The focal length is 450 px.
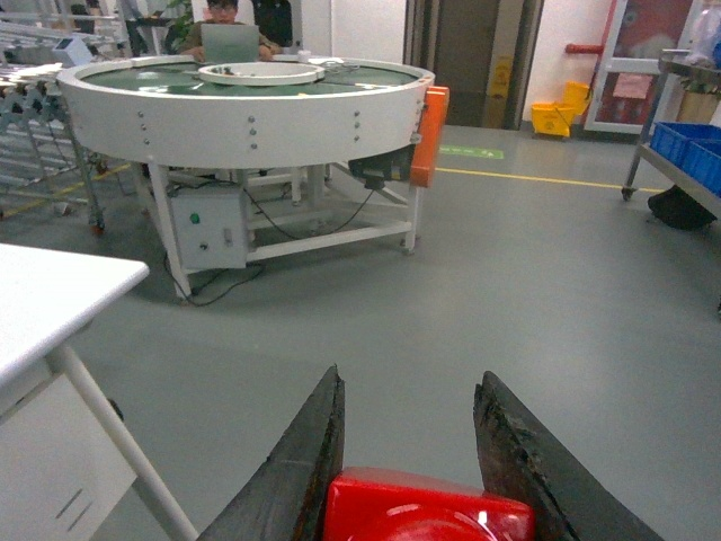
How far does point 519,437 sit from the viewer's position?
0.246ft

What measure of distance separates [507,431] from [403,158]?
2012 millimetres

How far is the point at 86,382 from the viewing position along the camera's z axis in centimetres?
74.9

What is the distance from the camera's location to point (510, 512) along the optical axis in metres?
0.08

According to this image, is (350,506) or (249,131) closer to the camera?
(350,506)

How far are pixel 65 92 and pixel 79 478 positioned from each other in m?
1.58

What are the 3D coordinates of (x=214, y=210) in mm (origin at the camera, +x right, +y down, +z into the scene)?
(-584, -273, 1732)

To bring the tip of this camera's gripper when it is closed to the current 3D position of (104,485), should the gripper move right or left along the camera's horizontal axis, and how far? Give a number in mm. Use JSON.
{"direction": "left", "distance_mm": 457}

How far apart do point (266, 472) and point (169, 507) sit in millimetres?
998

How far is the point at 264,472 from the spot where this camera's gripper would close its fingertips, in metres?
0.04

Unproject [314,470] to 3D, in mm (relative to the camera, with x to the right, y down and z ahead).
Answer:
(-8, 28, 67)

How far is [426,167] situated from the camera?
77.63 inches

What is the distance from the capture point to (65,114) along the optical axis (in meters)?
2.19

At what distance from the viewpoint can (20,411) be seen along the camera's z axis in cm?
65.2

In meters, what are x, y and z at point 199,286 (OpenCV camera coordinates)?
(-0.756, 0.026, 2.047)

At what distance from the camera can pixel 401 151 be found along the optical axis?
1991mm

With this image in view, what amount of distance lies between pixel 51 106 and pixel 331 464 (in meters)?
2.67

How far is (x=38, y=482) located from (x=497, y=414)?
0.83 m

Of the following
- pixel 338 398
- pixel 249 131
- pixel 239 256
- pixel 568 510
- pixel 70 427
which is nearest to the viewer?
pixel 568 510

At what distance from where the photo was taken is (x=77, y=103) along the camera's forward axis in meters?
1.65

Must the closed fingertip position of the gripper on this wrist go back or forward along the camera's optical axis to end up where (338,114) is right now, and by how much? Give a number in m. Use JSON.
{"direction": "forward", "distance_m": 1.516}

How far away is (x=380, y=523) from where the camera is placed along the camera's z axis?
0.07 m

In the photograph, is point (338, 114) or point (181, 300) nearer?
point (338, 114)

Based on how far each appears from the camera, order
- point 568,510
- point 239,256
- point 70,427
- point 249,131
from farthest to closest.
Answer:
point 239,256, point 249,131, point 70,427, point 568,510

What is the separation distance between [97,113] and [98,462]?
4.369 ft

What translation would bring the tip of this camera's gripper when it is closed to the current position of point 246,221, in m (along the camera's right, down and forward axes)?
(-0.498, -0.265, 1.731)

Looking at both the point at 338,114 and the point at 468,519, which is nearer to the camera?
the point at 468,519
